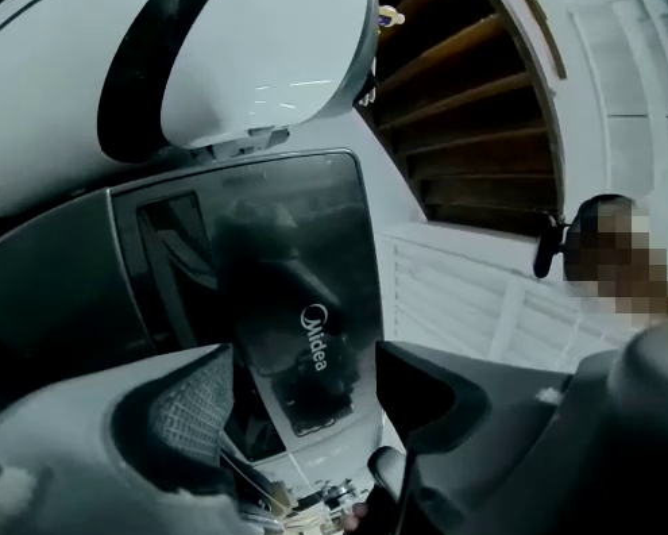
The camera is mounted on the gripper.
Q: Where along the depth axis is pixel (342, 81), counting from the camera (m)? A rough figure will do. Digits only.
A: 0.26
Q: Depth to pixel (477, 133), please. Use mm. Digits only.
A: 951
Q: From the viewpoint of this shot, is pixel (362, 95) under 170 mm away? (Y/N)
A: N
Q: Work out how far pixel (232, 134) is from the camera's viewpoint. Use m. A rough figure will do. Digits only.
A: 0.37
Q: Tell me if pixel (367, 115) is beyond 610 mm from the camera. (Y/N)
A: Y
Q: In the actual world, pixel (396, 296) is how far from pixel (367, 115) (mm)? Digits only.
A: 2494
